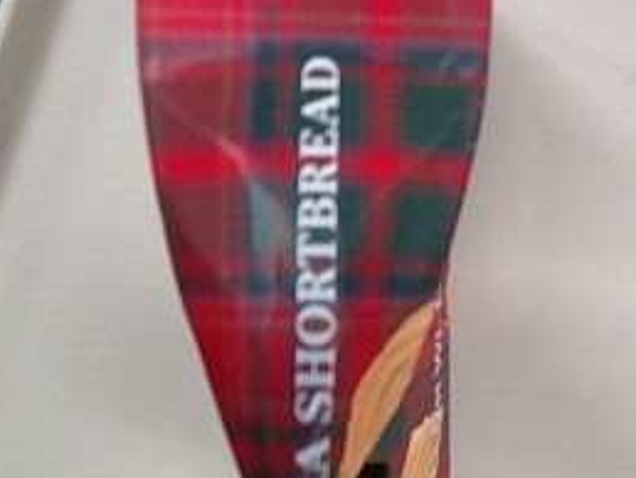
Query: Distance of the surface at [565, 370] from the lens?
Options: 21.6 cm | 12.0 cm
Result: 21.6 cm
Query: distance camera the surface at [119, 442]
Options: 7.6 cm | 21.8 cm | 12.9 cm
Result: 21.8 cm
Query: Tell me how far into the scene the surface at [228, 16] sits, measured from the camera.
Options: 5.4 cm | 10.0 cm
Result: 10.0 cm
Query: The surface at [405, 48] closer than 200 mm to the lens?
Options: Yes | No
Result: Yes
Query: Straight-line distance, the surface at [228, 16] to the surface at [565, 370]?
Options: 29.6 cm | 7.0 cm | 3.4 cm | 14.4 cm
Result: 14.4 cm
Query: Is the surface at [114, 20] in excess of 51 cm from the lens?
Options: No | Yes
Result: No
